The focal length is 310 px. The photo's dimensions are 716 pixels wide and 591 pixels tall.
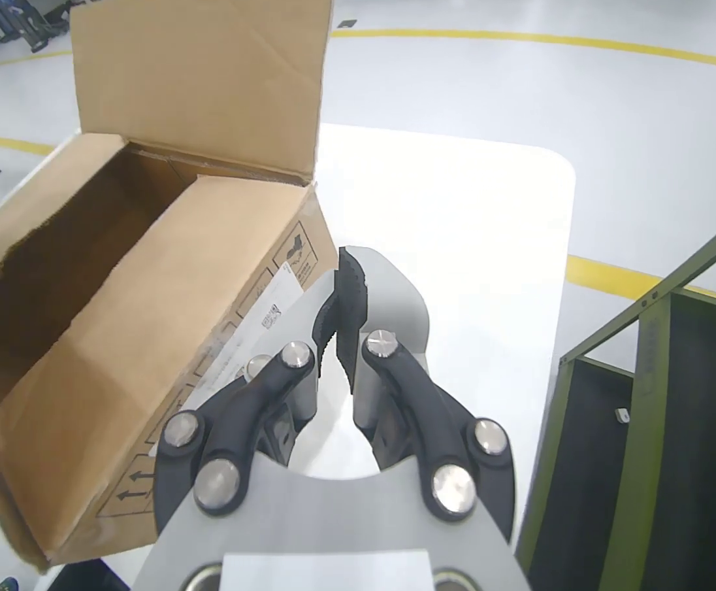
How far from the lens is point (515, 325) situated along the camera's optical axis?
0.996 feet

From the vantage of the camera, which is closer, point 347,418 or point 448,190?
point 347,418

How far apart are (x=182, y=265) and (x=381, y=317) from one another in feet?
0.505

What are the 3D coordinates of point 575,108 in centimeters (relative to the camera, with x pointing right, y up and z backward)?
(93.7, 80.2, -129.2)

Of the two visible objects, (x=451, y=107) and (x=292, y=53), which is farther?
(x=451, y=107)

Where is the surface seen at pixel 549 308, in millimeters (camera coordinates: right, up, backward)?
(181, -13, -306)

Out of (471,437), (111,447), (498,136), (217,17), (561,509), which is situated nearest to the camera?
(471,437)

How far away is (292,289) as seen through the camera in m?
0.228

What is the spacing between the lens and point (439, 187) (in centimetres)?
39.3

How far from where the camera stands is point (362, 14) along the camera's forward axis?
79.55 inches

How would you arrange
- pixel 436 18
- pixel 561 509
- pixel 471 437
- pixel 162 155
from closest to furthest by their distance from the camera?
pixel 471 437 → pixel 162 155 → pixel 561 509 → pixel 436 18

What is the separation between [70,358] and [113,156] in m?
0.193

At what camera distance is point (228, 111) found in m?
0.197

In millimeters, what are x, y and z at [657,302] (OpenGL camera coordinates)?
(427, -12, -444)

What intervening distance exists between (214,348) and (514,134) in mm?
1493

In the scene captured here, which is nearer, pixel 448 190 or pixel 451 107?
pixel 448 190

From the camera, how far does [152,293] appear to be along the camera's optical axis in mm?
188

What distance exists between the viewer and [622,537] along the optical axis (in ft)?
1.152

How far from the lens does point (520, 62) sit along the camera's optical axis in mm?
1499

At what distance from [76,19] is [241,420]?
0.393 meters

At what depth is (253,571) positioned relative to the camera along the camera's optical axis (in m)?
0.048

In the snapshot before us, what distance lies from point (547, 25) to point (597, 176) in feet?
4.027

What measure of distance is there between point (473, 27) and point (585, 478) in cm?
223.6
